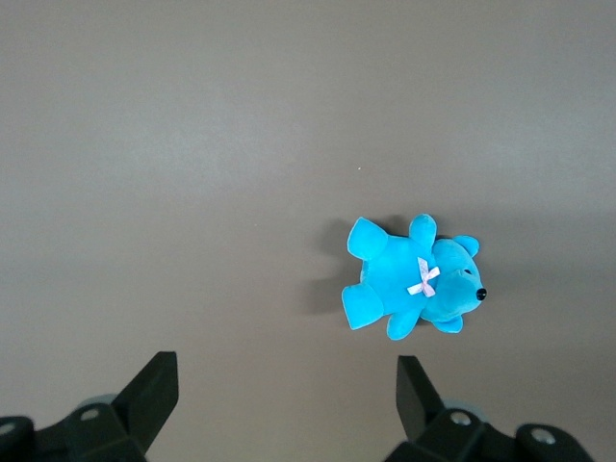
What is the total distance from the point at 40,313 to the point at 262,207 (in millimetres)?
389

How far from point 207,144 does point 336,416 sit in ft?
1.504

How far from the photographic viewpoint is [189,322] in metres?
0.572

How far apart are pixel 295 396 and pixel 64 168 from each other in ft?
1.594

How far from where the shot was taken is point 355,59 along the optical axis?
19.61 inches

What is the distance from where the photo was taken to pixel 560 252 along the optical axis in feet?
1.741

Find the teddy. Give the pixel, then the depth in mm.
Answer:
[412, 278], 498 mm

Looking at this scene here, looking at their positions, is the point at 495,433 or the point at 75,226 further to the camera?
the point at 75,226

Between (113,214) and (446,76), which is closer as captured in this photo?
(446,76)

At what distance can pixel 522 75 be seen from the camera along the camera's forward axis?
495 millimetres

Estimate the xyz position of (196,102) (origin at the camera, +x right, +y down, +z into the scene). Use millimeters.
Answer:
(-158, -186, 518)

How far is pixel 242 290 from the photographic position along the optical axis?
0.560 m

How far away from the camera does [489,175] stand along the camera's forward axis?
0.516 meters

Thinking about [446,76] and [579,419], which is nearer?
[446,76]

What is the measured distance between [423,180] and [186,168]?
13.26 inches

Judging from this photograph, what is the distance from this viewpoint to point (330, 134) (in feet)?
1.695

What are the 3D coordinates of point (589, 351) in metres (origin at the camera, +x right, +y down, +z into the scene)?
(0.415, 0.172, 0.552)

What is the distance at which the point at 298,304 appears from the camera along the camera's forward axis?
1.839 ft
